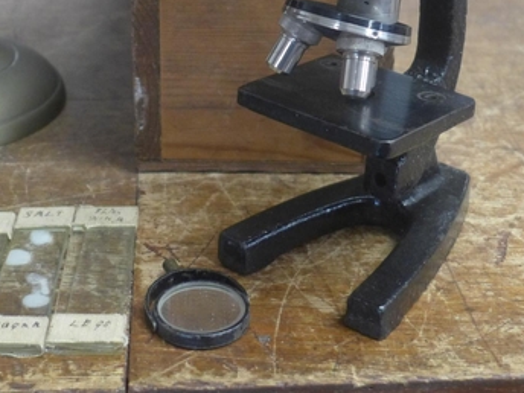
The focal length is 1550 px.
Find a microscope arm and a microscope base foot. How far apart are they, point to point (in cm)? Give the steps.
Microscope arm: pixel (440, 0), depth: about 53.2 cm
Microscope base foot: pixel (363, 207), depth: about 53.1 cm
Difference across the image: about 7.6 cm
Depth difference = 53.2 - 53.1 = 0.1 cm
Total distance = sqrt(difference across the image^2 + depth difference^2) = sqrt(7.6^2 + 0.1^2) = 7.6 cm
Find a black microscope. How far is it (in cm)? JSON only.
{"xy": [370, 28], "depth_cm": 47.1}
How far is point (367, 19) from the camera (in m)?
0.47
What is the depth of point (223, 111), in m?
0.56
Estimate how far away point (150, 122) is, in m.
0.56
